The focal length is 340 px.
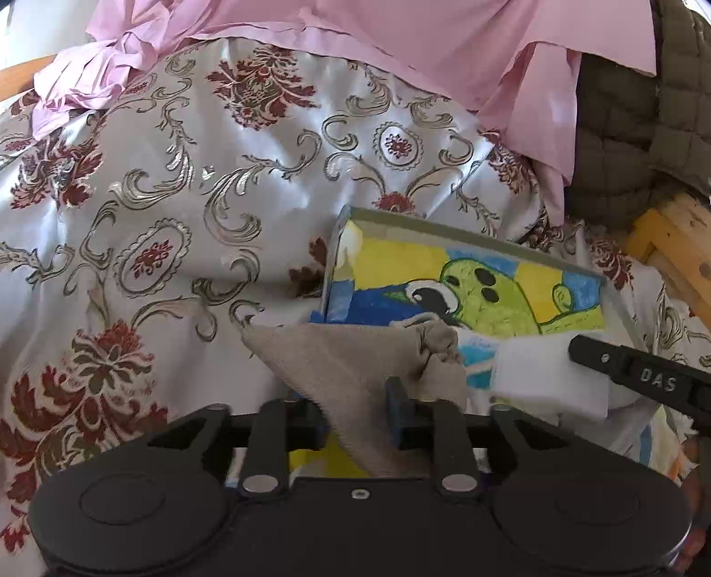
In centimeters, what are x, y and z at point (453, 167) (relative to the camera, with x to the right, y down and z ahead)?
(11.5, -14.4, 37.2)

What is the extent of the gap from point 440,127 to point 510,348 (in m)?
0.321

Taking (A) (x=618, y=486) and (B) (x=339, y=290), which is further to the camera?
(B) (x=339, y=290)

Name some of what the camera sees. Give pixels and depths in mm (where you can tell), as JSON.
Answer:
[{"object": "crumpled beige cloth", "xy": [357, 373]}, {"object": "painted tray", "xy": [447, 232], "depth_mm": 336}, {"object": "white cloth", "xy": [547, 381], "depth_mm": 185}]

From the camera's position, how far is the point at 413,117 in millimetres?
415

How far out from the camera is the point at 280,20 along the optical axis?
47.3 cm

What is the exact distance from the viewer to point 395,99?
426mm

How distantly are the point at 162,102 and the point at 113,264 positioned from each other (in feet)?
0.735

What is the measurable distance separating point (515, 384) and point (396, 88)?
43.2 centimetres

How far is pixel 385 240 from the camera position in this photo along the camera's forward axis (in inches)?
12.76

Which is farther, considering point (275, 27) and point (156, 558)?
point (275, 27)

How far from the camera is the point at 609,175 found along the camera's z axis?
445 millimetres

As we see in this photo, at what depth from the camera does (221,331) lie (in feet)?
0.789

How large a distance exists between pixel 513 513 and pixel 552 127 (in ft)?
1.947

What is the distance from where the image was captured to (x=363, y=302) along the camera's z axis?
278 millimetres

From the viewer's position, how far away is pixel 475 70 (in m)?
0.624

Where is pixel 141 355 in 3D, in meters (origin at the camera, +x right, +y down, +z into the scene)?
(-0.143, 0.043, 0.190)

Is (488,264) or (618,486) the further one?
(488,264)
